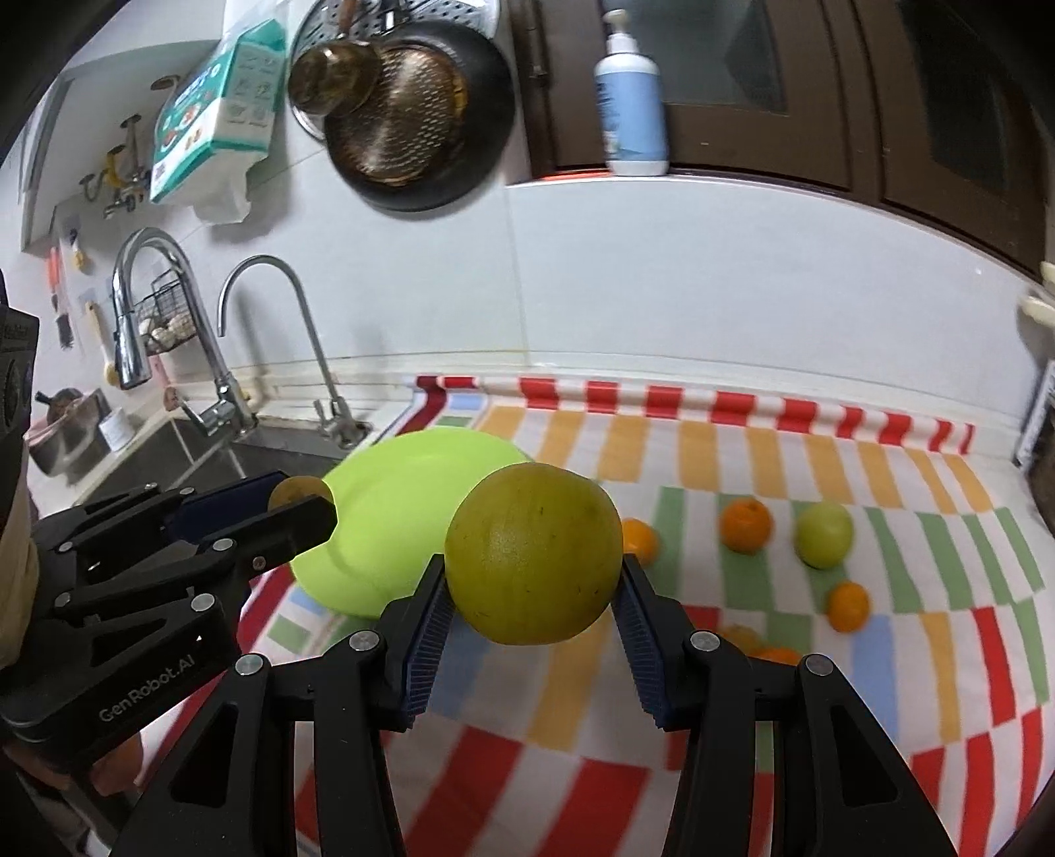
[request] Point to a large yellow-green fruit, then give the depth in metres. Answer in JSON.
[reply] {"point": [532, 570], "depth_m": 0.09}
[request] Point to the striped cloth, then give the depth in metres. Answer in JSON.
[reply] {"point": [858, 474], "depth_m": 0.30}
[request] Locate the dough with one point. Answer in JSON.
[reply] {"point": null}
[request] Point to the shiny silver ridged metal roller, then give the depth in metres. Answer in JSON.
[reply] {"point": null, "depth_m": null}
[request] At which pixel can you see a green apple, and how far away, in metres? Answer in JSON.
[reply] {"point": [822, 534], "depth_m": 0.23}
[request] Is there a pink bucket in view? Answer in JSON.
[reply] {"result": false}
